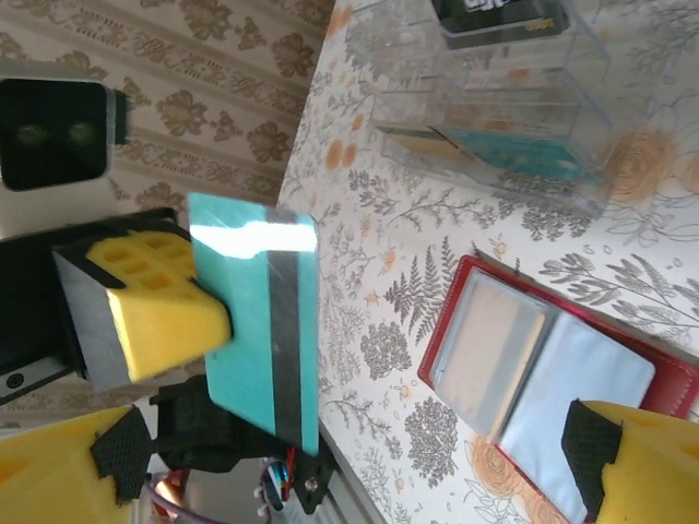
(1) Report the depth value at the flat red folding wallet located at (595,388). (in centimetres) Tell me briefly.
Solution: 21.7 cm.
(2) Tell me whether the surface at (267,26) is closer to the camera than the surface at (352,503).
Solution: no
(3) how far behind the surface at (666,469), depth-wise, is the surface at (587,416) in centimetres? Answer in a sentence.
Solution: It's 2.1 cm deeper.
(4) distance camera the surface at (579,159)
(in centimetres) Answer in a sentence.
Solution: The surface at (579,159) sits about 21.9 cm away.
